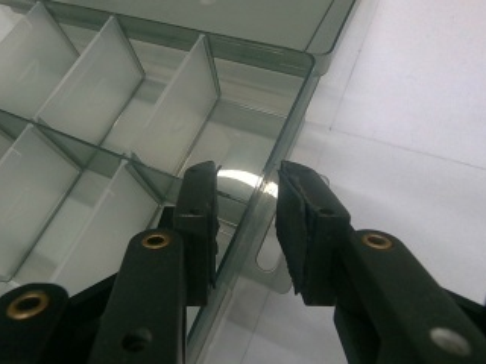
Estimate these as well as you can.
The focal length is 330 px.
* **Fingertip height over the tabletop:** 3.4 centimeters
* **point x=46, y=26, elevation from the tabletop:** 3.1 centimeters
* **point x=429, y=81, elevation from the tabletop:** 0.0 centimeters
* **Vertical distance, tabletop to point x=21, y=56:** 3.0 centimeters
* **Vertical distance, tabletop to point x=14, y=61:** 3.2 centimeters
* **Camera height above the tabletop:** 13.9 centimeters
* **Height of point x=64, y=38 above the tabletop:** 2.0 centimeters
